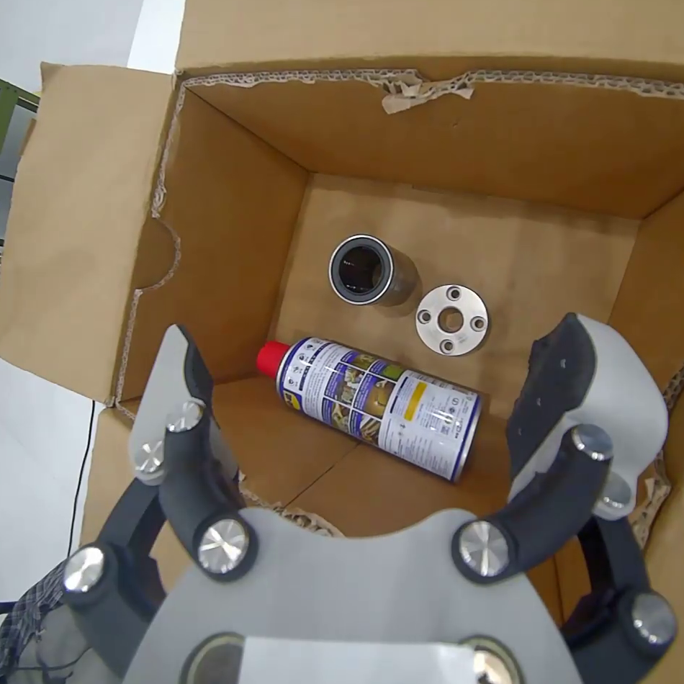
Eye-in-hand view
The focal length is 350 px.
Am I right that the spray can located at (421, 419) is wider than 100 mm?
Answer: no
Judging from the image, how far is the spray can located at (421, 419) from the box located at (585, 129) in mm?
Answer: 191 mm
Which is the more distant of the red cap located at (271, 356) and the spray can located at (421, 419)?
Answer: the red cap
Looking at the picture, what's the actual width of the round metal flange located at (453, 322) in mm?
Answer: 58 mm
The round metal flange located at (453, 322) or the box located at (585, 129): which one is farther away from the camera?
Answer: the round metal flange
